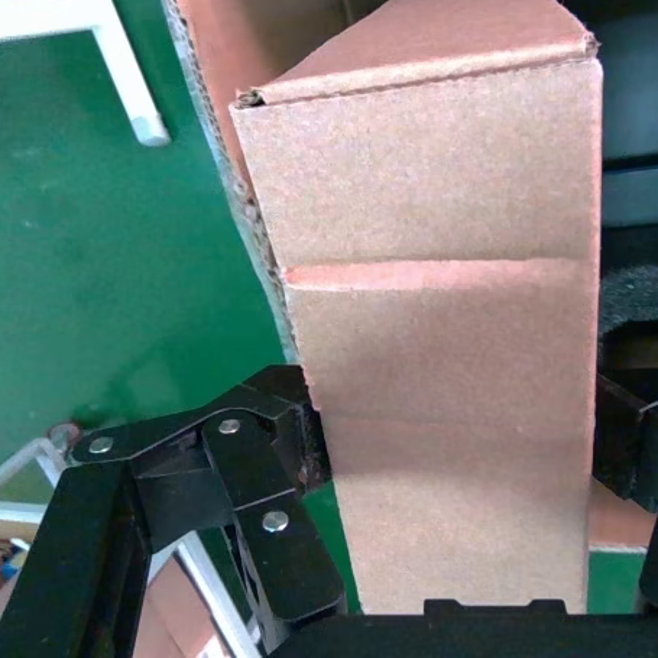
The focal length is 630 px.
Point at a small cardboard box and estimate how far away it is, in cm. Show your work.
Pixel: (440, 324)
Edge pixels: (284, 294), (599, 292)
Size in the image = √((599 − 284)² + (294 − 292)²) = 315 px
True size ≈ 5.7 cm
Depth = focal length × true size ÷ size in the image = 630 × 5.7 ÷ 315 = 11.4 cm
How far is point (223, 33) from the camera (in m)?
0.25
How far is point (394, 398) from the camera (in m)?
0.13
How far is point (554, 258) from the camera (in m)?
0.11
